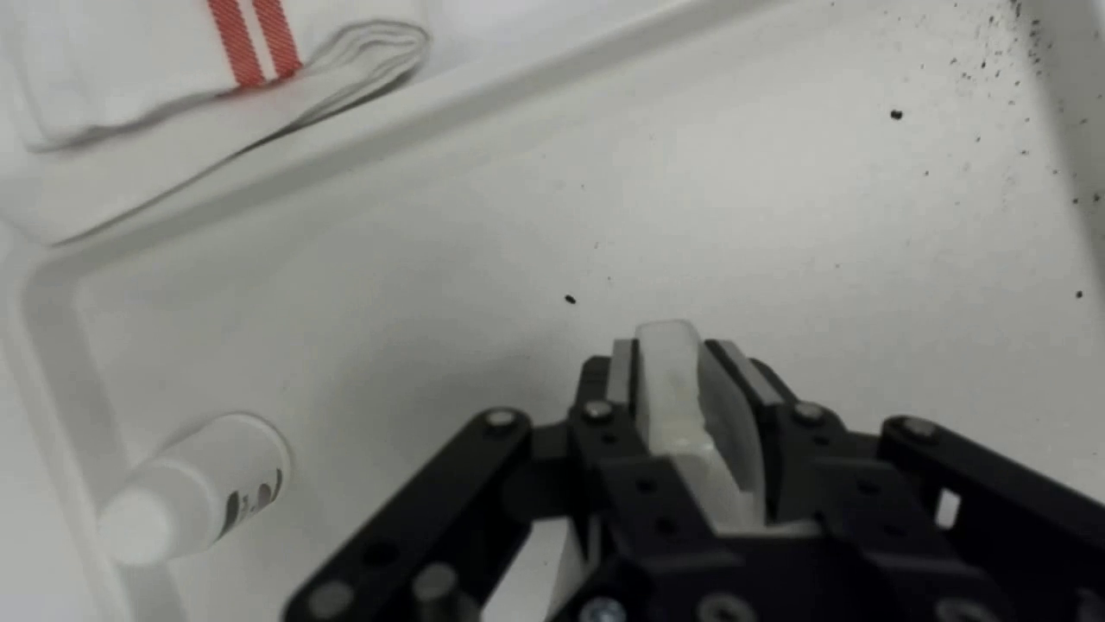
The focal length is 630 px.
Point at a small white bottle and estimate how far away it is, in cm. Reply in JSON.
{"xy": [208, 485], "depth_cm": 23.7}
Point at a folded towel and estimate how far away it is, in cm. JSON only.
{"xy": [146, 77], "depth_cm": 23.2}
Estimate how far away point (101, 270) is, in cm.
28.6
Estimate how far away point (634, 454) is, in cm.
11.5
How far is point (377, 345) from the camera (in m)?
0.277
